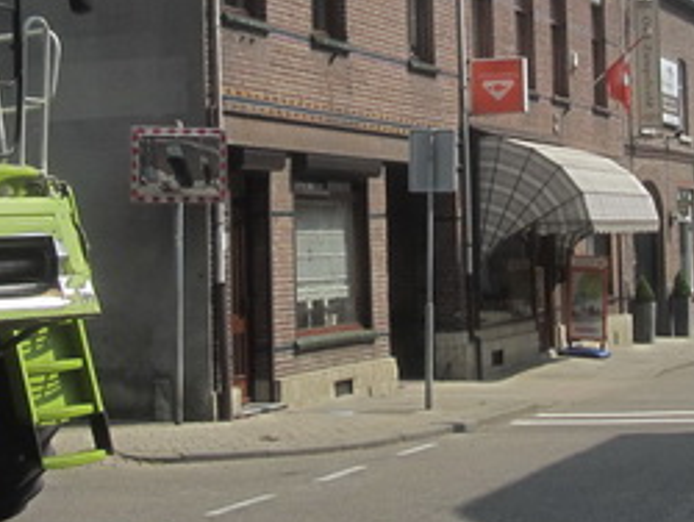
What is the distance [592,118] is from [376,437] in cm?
1560

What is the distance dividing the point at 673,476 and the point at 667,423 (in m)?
3.97

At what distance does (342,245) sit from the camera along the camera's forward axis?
18.8 metres

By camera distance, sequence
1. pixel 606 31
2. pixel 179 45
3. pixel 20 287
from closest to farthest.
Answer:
pixel 20 287
pixel 179 45
pixel 606 31

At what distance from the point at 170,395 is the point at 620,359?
468 inches

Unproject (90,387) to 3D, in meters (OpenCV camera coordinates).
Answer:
(-1.32, 0.65, 8.09)

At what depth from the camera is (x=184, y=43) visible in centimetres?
1547

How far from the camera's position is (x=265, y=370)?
16645mm

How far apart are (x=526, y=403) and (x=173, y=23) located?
224 inches

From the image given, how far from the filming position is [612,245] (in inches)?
1175

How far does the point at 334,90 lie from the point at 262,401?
3.81m

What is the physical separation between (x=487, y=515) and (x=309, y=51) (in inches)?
349

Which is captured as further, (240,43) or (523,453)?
(240,43)

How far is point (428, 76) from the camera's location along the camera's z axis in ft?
68.8

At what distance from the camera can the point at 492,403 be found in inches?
691

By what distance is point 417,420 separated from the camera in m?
15.6

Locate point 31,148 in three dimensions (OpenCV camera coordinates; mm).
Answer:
(-2442, -877, 12166)

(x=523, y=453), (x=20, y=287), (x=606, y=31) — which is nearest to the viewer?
(x=20, y=287)

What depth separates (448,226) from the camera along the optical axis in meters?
21.9

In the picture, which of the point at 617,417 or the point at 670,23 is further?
the point at 670,23

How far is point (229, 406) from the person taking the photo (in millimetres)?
15461

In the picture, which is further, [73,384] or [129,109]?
[129,109]

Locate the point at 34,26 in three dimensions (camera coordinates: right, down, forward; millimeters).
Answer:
(-1783, -1346, 8966)
